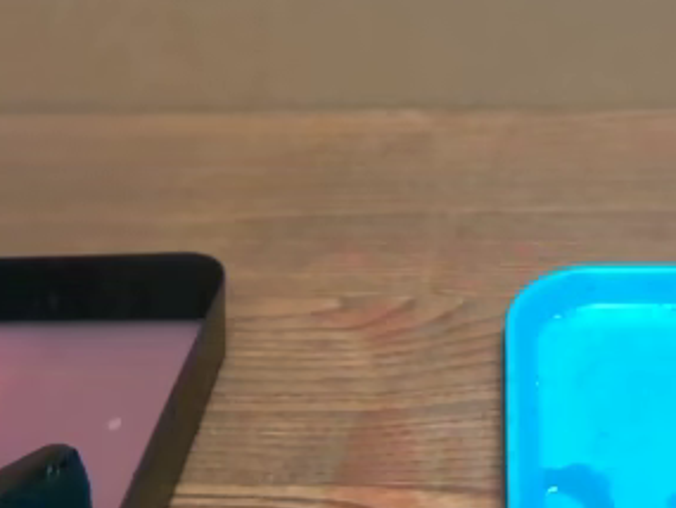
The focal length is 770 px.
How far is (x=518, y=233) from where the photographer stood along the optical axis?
1.460 feet

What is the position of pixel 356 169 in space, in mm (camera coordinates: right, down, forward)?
(15, -59, 539)

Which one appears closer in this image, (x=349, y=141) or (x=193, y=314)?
(x=193, y=314)

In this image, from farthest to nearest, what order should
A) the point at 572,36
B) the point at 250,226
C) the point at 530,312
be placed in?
the point at 572,36 → the point at 250,226 → the point at 530,312

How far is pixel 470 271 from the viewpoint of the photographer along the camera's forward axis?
420 mm

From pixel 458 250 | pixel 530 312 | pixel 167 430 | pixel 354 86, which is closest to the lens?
pixel 167 430

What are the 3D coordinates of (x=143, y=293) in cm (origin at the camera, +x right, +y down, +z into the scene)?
(-9.2, 1.8, 39.4)

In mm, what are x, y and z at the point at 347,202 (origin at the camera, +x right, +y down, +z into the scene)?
(8, -33, 501)

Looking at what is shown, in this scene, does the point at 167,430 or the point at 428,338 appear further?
the point at 428,338

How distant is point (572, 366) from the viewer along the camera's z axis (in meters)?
0.34

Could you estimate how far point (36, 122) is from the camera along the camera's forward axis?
669 mm

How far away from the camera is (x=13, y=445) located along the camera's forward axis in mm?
345

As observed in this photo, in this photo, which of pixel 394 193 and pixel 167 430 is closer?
pixel 167 430

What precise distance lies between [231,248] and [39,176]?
0.19 m

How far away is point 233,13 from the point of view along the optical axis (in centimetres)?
61.6

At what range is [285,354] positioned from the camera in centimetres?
38.0

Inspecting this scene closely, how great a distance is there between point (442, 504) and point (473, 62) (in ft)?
1.30

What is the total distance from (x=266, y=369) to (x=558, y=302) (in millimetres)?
143

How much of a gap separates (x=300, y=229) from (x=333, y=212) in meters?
0.03

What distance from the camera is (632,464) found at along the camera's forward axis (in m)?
0.29

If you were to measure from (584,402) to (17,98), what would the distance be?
563 millimetres

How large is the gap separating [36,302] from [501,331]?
0.23m

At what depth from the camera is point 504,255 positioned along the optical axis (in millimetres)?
430
